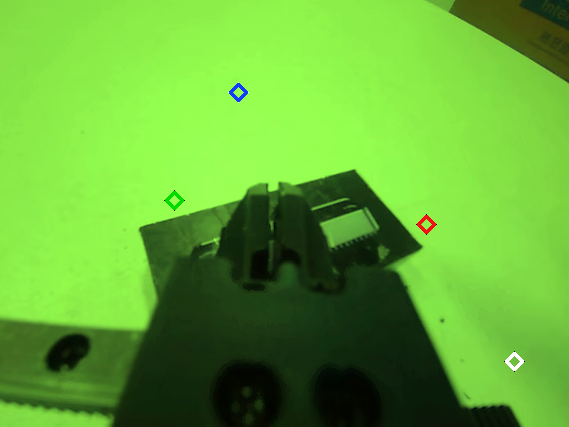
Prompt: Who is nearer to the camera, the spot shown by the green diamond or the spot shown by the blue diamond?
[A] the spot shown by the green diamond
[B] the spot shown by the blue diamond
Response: [A] the spot shown by the green diamond

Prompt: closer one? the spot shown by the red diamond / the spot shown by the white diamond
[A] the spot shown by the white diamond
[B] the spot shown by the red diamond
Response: [A] the spot shown by the white diamond

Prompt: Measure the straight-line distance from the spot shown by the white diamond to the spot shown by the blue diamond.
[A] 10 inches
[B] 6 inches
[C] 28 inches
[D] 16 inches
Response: [A] 10 inches

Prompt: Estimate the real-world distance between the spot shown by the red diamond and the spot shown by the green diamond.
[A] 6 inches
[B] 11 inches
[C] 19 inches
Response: [A] 6 inches

